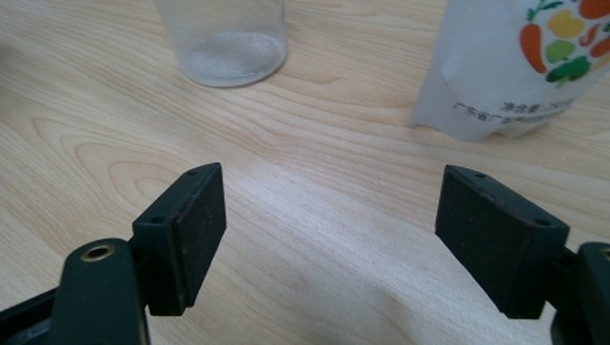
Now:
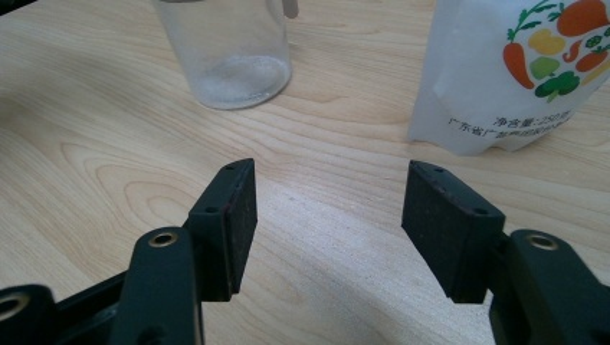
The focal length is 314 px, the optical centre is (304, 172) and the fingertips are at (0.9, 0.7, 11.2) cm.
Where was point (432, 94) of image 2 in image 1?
[439, 76]
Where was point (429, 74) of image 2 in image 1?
[438, 56]
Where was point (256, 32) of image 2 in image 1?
[251, 8]
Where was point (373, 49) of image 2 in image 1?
[371, 31]
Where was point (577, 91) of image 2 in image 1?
[586, 77]
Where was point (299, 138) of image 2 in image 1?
[298, 119]
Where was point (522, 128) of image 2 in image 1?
[528, 114]
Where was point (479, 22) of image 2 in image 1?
[499, 0]
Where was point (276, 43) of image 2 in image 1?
[272, 21]
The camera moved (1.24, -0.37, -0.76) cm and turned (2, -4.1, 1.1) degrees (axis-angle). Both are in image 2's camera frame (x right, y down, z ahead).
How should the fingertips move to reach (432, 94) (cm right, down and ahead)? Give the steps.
In image 1: (439, 76)
Lens distortion: small
With the camera's turn undone = (439, 76) rotated by (-2, 4.1, -1.1) degrees = (463, 82)
Parallax in x = 463 - 432 = 31 px
Pixels from centre = 463 - 304 = 159 px
Depth = (focal length * move right - pixels from centre * move ahead) / parallax = (314 * 1.24 - 159 * (-0.76)) / 31 = (389.36 - (-120.84)) / 31 = 510.2 / 31 = 16.5 cm
Right of the camera = (x - centre x) * depth / focal length = (432 - 304) * 16.5 / 314 = 6.7 cm
Down from the camera = (y - centre y) * depth / focal length = (94 - 172) * 16.5 / 314 = -4.1 cm
Offset = (right, down, depth) - fingertips = (6.7, -4.1, 16.5) - (0.9, 0.7, 11.2) = (5.8, -4.8, 5.3) cm
Is that point where the fingertips would close? no
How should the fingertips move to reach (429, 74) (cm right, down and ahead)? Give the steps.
In image 1: (438, 56)
Lens distortion: small
With the camera's turn undone = (438, 56) rotated by (-2, 4.1, -1.1) degrees = (461, 62)
Parallax in x = 461 - 429 = 32 px
Pixels from centre = 461 - 304 = 157 px
Depth = (focal length * move right - pixels from centre * move ahead) / parallax = (314 * 1.24 - 157 * (-0.76)) / 32 = (389.36 - (-119.32)) / 32 = 508.68 / 32 = 15.9 cm
Right of the camera = (x - centre x) * depth / focal length = (429 - 304) * 15.9 / 314 = 6.3 cm
Down from the camera = (y - centre y) * depth / focal length = (74 - 172) * 15.9 / 314 = -5.0 cm
Offset = (right, down, depth) - fingertips = (6.3, -5.0, 15.9) - (0.9, 0.7, 11.2) = (5.4, -5.7, 4.7) cm
Is that point where the fingertips would close? no
